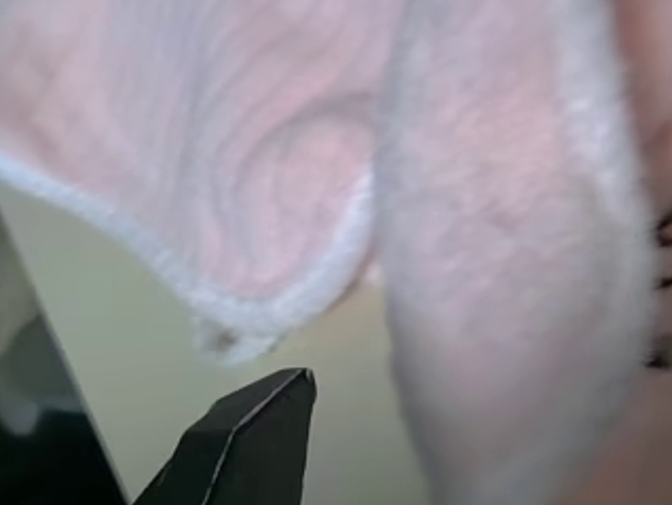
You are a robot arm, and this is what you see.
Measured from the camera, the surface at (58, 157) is 0.264 metres away.
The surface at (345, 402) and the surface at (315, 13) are 0.098 metres apart.
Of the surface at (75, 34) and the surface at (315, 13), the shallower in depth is the surface at (315, 13).
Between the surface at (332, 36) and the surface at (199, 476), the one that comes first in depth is the surface at (199, 476).
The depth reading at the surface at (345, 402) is 0.198 metres.
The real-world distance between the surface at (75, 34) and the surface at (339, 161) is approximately 0.119 metres.
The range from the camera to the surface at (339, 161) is 0.197 metres.
